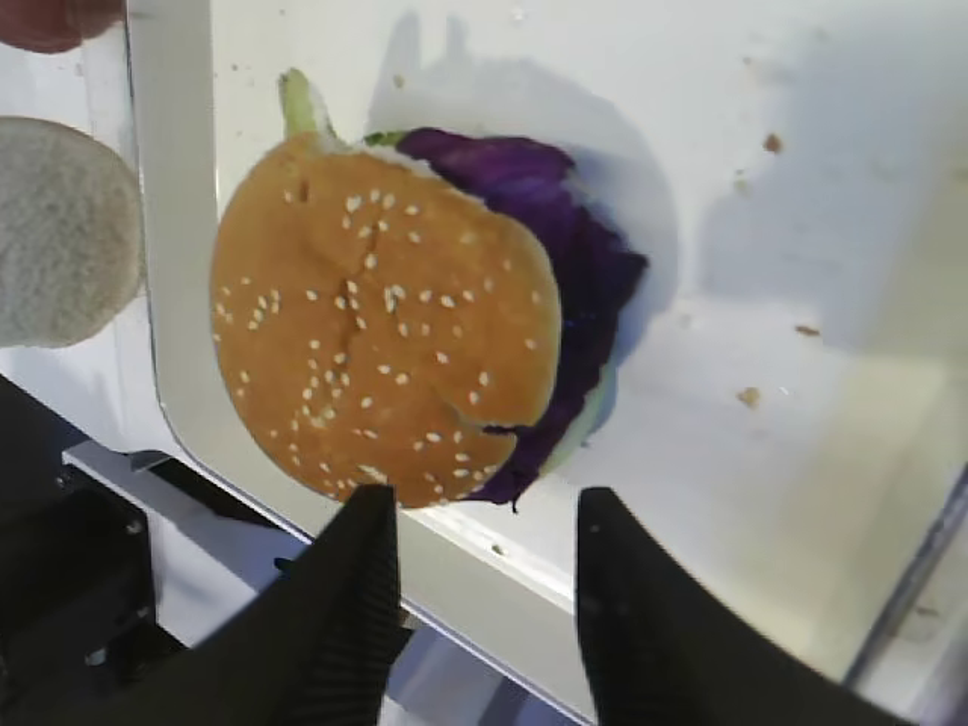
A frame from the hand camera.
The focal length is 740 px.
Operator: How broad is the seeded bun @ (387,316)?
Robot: About 8.8 centimetres
